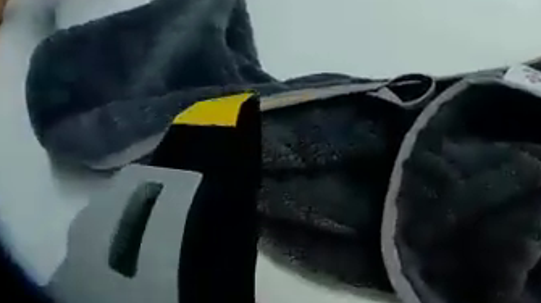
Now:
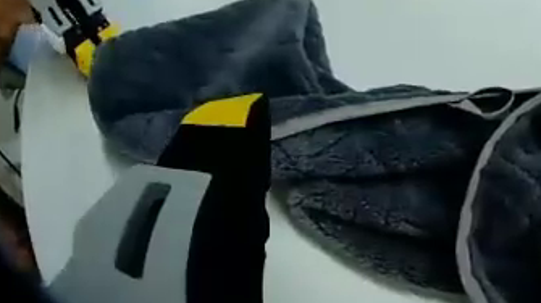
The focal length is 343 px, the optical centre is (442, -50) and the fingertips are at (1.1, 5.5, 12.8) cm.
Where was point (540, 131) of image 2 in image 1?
[467, 119]
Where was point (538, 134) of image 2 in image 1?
[465, 122]
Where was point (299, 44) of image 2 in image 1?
[221, 35]
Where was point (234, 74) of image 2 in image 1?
[159, 69]
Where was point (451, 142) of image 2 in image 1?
[371, 133]
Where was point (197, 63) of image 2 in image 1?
[124, 60]
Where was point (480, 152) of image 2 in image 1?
[401, 143]
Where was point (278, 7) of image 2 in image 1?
out of view
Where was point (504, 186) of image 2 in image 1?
[430, 178]
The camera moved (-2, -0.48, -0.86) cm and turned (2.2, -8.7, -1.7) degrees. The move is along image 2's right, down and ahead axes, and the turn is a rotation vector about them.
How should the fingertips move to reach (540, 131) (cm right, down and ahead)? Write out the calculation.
Match in image 1: (467, 119)
Lens distortion: too large to triangulate
Estimated depth ≈ 15.9 cm
Right of the camera ≈ 5.2 cm
Down from the camera ≈ 9.6 cm
Offset = (right, down, depth) − fingertips = (5.2, 9.6, 15.9) − (1.1, 5.5, 12.8) = (4.1, 4.1, 3.1) cm
Between the fingers? no
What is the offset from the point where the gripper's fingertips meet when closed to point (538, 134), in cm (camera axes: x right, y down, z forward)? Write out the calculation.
Match in image 1: (465, 122)
Lens distortion: too large to triangulate
Estimated depth ≈ 15.9 cm
Right of the camera ≈ 5.1 cm
Down from the camera ≈ 9.8 cm
Offset = (right, down, depth) − fingertips = (5.1, 9.8, 15.9) − (1.1, 5.5, 12.8) = (4.0, 4.3, 3.1) cm
Between the fingers? no
